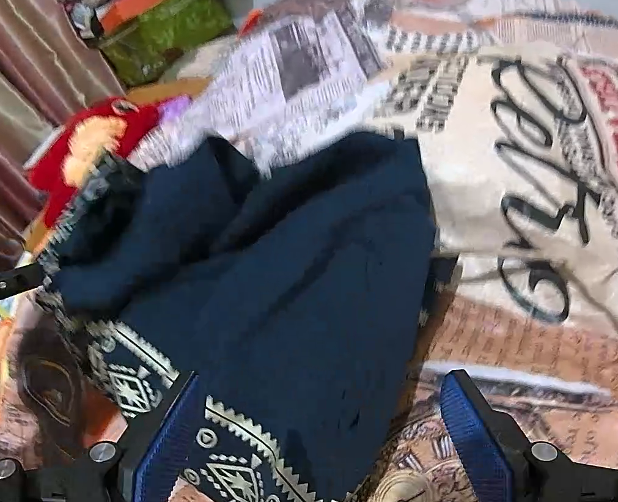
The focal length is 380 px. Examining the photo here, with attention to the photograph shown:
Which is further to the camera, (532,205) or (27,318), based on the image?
(27,318)

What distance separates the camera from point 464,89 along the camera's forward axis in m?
0.290

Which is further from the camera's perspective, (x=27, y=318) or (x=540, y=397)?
(x=27, y=318)

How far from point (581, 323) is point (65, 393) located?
50.0 centimetres

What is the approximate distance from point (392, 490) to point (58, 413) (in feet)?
1.271

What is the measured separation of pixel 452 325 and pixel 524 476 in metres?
0.175

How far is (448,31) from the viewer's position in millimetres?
421

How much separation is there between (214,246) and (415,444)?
0.203 meters

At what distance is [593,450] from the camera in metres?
0.133

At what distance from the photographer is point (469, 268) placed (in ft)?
0.797

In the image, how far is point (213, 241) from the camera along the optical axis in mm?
289

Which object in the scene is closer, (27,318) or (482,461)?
(482,461)

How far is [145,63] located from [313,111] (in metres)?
1.414

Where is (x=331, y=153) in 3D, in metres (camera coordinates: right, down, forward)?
(0.015, -0.066, 0.248)

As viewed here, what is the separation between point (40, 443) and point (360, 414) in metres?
0.408

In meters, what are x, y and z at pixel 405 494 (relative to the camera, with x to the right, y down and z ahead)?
(0.051, 0.130, 0.166)

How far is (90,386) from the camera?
13.54 inches

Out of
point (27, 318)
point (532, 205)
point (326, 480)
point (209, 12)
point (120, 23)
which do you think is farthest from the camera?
point (209, 12)

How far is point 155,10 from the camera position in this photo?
3.888ft

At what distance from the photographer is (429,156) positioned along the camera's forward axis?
0.258 m

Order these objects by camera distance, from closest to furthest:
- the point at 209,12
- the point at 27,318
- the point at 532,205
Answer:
the point at 532,205 → the point at 27,318 → the point at 209,12

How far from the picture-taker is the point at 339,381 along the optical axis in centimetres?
18.6

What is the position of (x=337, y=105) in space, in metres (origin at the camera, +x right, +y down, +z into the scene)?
(0.028, -0.150, 0.367)
